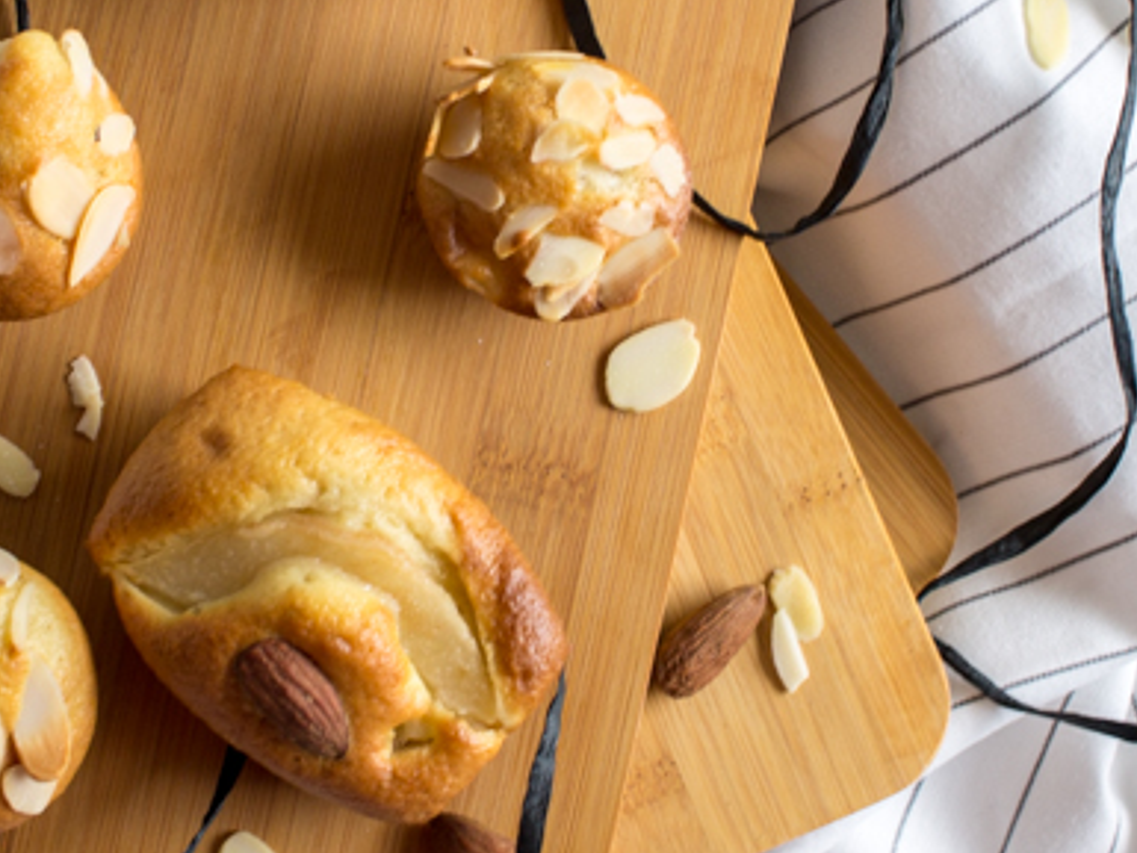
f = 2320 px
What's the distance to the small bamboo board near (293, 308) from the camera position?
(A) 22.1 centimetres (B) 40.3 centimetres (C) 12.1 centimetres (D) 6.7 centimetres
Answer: B
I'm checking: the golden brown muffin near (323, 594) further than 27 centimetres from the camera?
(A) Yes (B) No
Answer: A
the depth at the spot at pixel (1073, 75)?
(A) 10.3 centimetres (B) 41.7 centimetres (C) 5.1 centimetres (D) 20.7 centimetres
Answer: B
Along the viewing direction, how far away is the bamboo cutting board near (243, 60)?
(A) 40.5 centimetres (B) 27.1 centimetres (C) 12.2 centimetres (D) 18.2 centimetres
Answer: A
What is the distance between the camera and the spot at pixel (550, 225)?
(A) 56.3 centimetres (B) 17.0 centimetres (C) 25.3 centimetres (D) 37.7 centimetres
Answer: D
